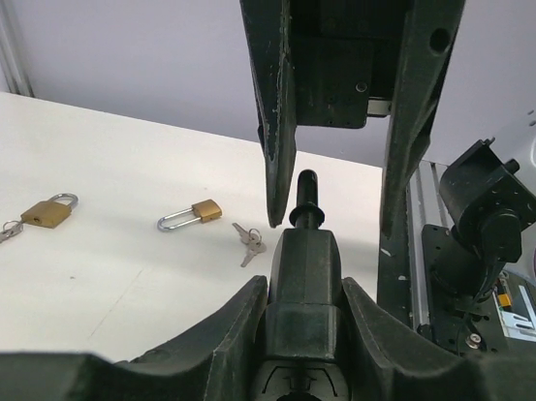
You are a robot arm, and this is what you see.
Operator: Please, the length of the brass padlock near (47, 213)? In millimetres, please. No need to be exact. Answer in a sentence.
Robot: I'd guess 60 mm.
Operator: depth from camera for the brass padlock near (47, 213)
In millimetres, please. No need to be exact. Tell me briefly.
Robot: Around 408 mm.
